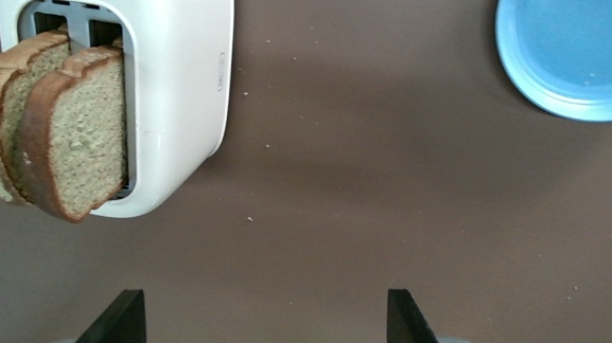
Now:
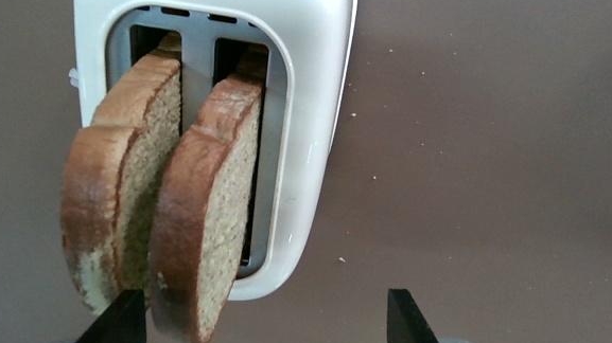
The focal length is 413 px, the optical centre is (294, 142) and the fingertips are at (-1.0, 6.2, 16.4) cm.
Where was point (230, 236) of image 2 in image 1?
[96, 151]
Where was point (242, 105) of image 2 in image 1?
[94, 58]
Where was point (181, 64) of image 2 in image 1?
[69, 38]
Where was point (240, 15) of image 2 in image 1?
[99, 3]
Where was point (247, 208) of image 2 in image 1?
[119, 141]
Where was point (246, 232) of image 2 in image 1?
[124, 161]
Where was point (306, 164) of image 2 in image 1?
[155, 107]
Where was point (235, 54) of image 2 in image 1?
[113, 35]
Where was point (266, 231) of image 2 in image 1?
[135, 159]
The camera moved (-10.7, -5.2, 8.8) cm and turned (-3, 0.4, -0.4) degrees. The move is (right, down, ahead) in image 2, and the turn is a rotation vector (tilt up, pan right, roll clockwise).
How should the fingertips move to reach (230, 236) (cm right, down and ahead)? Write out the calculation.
Same point in image 1: (96, 151)
Lens distortion: small
Corrected for the turn = (96, 151) rotated by (3, -0.4, 0.4) degrees = (92, 128)
Disparity in x = 92 - 230 = -138 px
Pixels from centre = 92 - 294 = -202 px
Depth = (focal length · move right - pixels from centre · move ahead) / disparity = (413 · (-10.7) - (-202) · 8.8) / (-138) = (-4419.1 - (-1777.6)) / (-138) = -2641.5 / (-138) = 19.1 cm
Right of the camera = (x - centre x) · depth / focal length = (230 - 294) · 19.1 / 413 = -3.0 cm
Down from the camera = (y - centre y) · depth / focal length = (236 - 142) · 19.1 / 413 = 4.3 cm
From the fingertips = (right, down, depth) - fingertips = (-3.0, 4.3, 19.1) - (-1.0, 6.2, 16.4) = (-2.0, -1.9, 2.7) cm
Between the fingers? no
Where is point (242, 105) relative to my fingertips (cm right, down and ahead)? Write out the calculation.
Same point in image 1: (94, 58)
Lens distortion: small
Corrected for the turn = (94, 58) rotated by (3, -0.4, 0.4) degrees = (89, 33)
Disparity in x = 89 - 242 = -153 px
Pixels from centre = 89 - 294 = -205 px
Depth = (focal length · move right - pixels from centre · move ahead) / disparity = (413 · (-10.7) - (-205) · 8.8) / (-153) = (-4419.1 - (-1804)) / (-153) = -2615.1 / (-153) = 17.1 cm
Right of the camera = (x - centre x) · depth / focal length = (242 - 294) · 17.1 / 413 = -2.2 cm
Down from the camera = (y - centre y) · depth / focal length = (105 - 142) · 17.1 / 413 = -1.5 cm
From the fingertips = (right, down, depth) - fingertips = (-2.2, -1.5, 17.1) - (-1.0, 6.2, 16.4) = (-1.2, -7.7, 0.7) cm
Between the fingers? no
